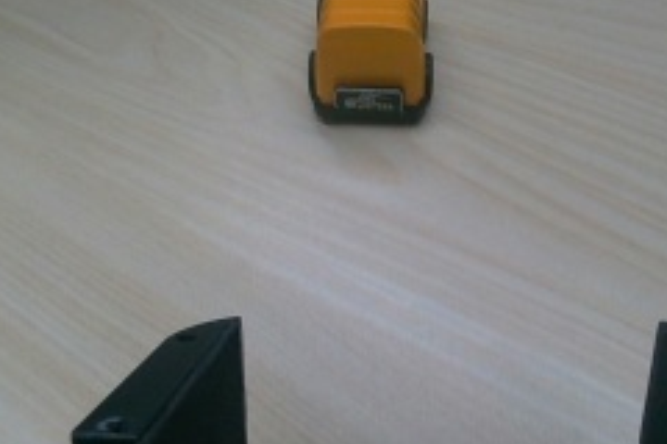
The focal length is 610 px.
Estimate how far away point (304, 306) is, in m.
0.16
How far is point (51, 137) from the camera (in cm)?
19.7
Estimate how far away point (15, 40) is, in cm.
22.4
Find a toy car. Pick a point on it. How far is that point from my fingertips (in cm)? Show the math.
Where the fingertips would meet: pixel (432, 356), depth ≈ 11.2 cm
Toy car: pixel (373, 45), depth ≈ 18.1 cm
Ahead = object depth − fingertip depth = 18.1 − 11.2 = 6.9 cm
Right of the fingertips ≈ -1.2 cm
Down from the fingertips ≈ -8.9 cm
Total distance = √(ahead² + right² + down²) = √(6.9² + (-1.2)² + (-8.9)²) = 11.3 cm
